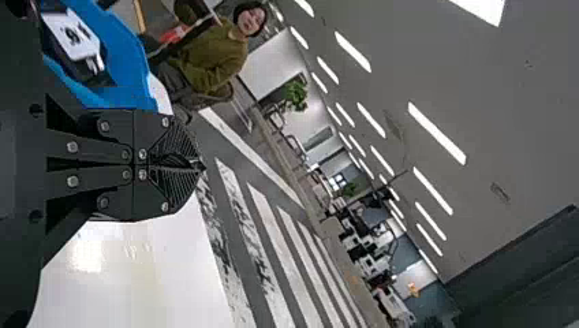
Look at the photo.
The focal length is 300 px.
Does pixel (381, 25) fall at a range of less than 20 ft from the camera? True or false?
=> true
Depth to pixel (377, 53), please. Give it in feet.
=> ~14.8 ft
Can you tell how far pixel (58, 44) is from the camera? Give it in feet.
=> ~1.4 ft
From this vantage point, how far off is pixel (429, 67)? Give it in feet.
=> ~11.6 ft
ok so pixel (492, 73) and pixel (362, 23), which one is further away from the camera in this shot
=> pixel (362, 23)
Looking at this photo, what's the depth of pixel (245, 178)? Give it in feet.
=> ~13.5 ft
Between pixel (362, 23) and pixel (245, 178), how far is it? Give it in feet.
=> ~9.3 ft
